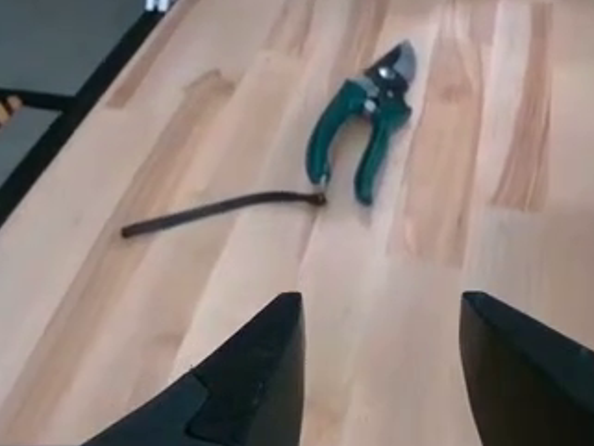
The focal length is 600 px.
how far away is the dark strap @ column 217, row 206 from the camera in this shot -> The dark strap @ column 217, row 206 sits about 369 mm away.
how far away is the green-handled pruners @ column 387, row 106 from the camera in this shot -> The green-handled pruners @ column 387, row 106 sits about 397 mm away.
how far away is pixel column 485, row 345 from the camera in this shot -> Pixel column 485, row 345 sits about 90 mm away.
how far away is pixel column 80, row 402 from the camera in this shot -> Pixel column 80, row 402 sits about 296 mm away.
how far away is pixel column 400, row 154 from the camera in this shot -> Pixel column 400, row 154 sits about 383 mm away.
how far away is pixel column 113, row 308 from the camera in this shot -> Pixel column 113, row 308 sits about 329 mm away.
